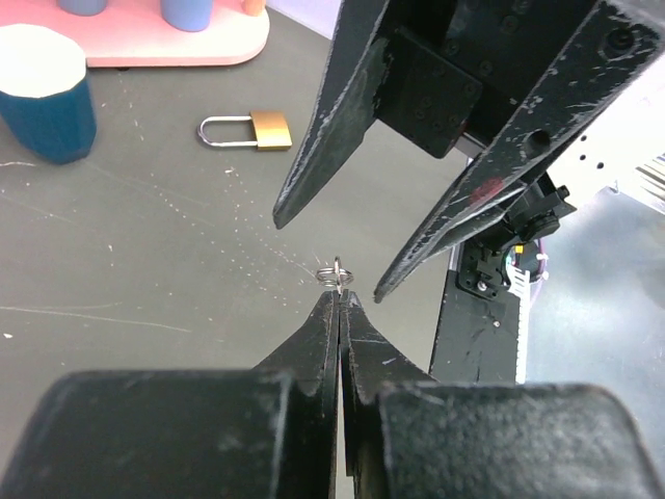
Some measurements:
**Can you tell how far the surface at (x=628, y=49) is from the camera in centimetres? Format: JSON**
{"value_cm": 10.7}

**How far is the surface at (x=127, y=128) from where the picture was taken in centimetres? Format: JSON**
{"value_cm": 47.4}

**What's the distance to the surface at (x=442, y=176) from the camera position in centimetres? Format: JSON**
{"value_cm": 62.2}

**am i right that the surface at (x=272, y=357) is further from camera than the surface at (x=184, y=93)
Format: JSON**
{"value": false}

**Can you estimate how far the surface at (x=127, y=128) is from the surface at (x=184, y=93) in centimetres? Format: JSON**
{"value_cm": 9.2}

